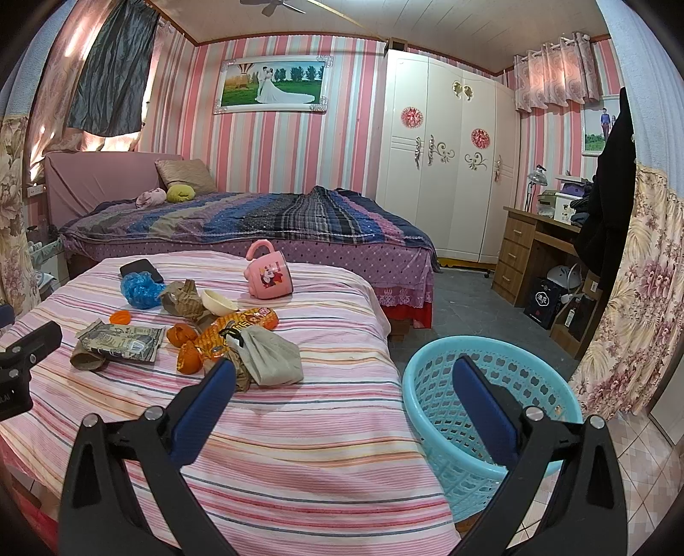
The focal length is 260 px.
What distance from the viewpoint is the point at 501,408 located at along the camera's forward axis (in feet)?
0.222

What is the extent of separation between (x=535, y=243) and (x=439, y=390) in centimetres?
181.2

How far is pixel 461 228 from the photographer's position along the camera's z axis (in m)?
2.456

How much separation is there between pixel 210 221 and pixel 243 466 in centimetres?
111.1

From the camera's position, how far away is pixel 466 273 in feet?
8.060

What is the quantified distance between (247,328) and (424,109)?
8.414ft

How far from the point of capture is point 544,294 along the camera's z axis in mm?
1476

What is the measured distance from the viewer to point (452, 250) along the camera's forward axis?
254.0 cm

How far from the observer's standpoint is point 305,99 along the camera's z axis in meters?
2.424

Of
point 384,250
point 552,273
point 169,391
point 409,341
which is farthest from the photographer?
point 552,273

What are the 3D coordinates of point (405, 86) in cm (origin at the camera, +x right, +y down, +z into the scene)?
(58.3, -182.4, 193.6)

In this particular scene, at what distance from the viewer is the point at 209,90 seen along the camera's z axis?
7.372 feet

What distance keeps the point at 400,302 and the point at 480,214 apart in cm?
191.9

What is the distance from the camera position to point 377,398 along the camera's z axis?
0.254m

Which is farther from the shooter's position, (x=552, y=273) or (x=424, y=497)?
(x=552, y=273)

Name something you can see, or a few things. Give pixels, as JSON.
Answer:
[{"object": "light blue basket", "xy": [431, 410]}, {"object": "small white bowl", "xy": [218, 301]}]

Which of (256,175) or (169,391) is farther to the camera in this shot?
(256,175)

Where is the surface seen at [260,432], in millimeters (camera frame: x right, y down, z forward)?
(-74, 136, 200)
